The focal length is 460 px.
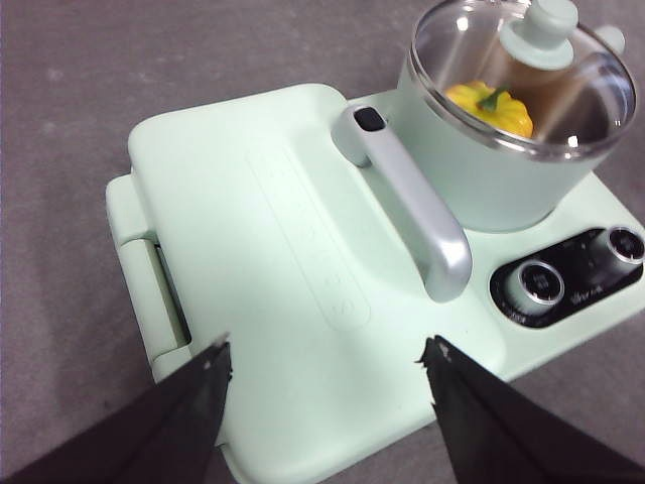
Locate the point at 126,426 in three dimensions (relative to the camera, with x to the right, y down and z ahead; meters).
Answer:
(-0.036, 0.032, 0.081)

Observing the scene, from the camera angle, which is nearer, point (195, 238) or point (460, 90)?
point (195, 238)

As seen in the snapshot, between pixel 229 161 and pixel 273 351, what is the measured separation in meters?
0.13

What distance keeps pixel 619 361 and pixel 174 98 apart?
18.00 inches

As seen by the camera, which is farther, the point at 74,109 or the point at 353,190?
the point at 74,109

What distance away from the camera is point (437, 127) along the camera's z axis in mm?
293

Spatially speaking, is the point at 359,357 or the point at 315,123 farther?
the point at 315,123

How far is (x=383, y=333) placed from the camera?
0.847 ft

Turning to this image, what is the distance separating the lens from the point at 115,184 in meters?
0.30

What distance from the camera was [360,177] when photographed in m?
0.31

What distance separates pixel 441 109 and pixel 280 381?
7.36 inches

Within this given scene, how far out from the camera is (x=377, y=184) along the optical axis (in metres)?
0.30

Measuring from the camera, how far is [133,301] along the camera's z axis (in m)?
0.27

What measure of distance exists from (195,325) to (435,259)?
0.14 meters

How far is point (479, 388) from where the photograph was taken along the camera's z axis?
9.0cm

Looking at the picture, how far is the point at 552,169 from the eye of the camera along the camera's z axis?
0.28m

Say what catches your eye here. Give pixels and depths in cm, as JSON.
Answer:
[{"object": "curved silver handle", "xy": [412, 212], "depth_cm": 26.2}, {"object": "flat griddle cover", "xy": [273, 253], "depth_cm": 27.6}]

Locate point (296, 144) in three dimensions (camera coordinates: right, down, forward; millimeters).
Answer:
(-24, -69, 323)
